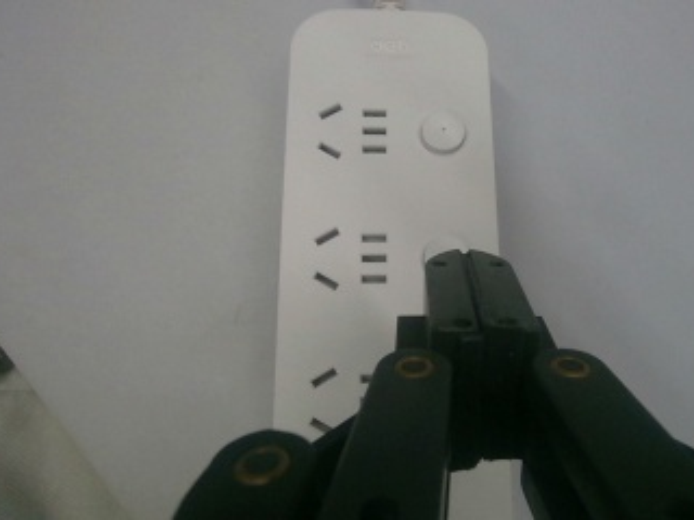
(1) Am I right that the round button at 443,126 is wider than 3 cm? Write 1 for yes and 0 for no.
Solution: 0
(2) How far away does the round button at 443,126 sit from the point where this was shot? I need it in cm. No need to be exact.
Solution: About 15 cm.
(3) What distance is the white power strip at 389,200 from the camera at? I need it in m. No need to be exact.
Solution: Around 0.15 m.
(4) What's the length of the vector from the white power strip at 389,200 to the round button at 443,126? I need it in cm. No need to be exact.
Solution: I get 3 cm.
